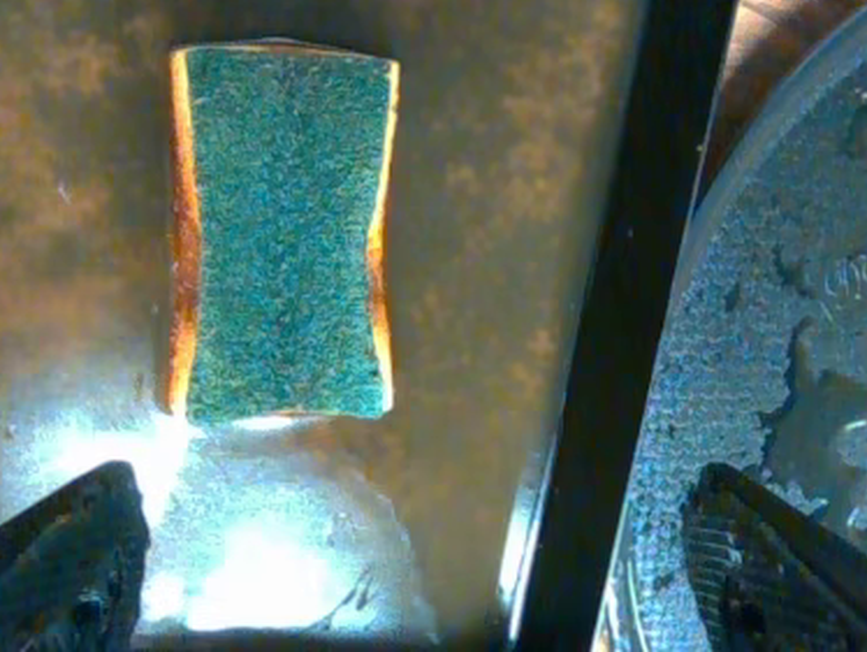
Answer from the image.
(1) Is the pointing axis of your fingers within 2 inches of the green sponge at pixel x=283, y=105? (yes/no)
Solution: yes
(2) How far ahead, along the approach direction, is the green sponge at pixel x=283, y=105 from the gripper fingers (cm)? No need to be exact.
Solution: 9 centimeters
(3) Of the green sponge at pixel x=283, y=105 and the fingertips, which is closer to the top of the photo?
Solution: the green sponge at pixel x=283, y=105
